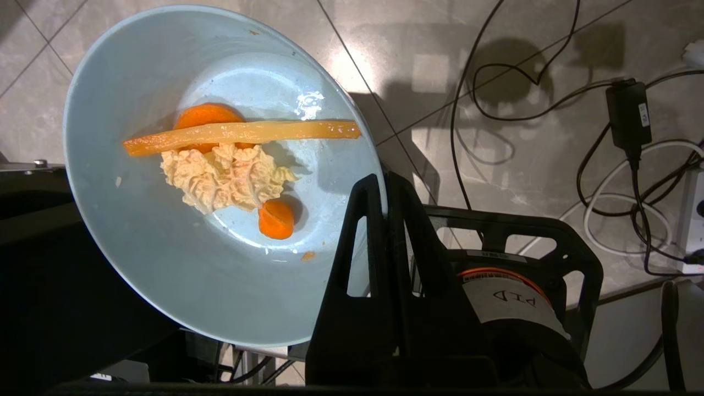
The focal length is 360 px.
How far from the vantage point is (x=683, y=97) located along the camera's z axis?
0.64m

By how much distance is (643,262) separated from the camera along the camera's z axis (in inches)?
29.93

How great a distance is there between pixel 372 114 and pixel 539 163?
0.36 m

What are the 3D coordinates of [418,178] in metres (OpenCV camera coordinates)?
(0.152, -0.048, 0.793)

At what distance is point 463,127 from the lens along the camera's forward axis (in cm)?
73.5

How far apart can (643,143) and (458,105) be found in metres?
0.35

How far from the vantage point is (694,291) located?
70.9 cm

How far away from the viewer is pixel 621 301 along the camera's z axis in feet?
2.53

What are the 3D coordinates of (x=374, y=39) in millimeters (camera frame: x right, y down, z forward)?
(48, -323, 709)

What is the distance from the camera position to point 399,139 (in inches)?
30.27

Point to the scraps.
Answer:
(228, 176)

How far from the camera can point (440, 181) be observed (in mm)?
785

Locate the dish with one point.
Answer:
(165, 264)

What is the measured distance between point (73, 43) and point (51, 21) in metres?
0.07

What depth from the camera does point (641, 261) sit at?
0.76m

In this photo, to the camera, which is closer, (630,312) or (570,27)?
(570,27)

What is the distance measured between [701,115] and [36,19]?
144.3cm
